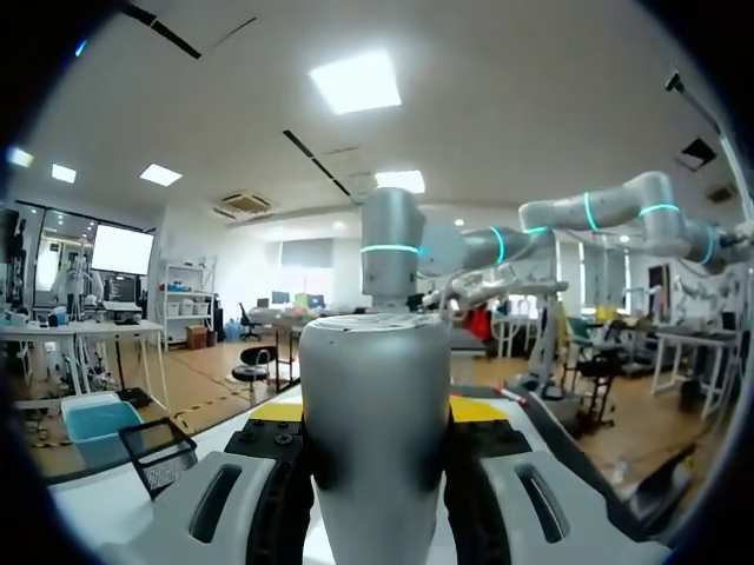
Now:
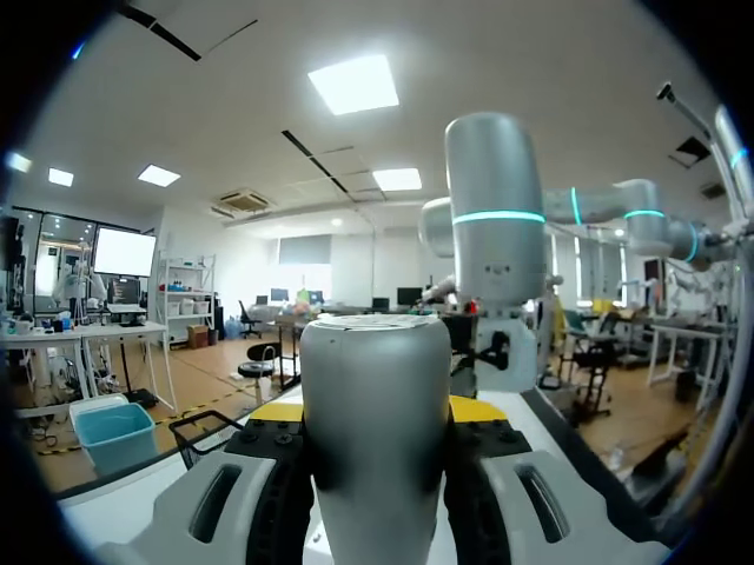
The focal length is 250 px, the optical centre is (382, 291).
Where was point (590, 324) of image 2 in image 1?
[595, 332]
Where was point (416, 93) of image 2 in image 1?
[419, 93]
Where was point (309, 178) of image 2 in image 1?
[311, 180]
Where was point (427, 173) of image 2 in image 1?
[430, 176]
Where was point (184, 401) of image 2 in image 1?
[177, 402]
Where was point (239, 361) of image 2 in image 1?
[235, 364]
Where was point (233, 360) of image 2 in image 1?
[231, 362]
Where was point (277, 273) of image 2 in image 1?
[279, 276]
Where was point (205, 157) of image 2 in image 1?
[206, 156]
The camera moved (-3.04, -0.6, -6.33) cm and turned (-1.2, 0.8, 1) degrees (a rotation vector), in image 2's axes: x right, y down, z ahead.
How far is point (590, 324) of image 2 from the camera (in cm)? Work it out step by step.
In image 1: (595, 332)
Lens distortion: too large to triangulate
Estimated depth ~ 297.9 cm
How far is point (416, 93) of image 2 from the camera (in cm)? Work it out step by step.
In image 1: (419, 93)
Lens distortion: too large to triangulate
Estimated depth ~ 156.7 cm
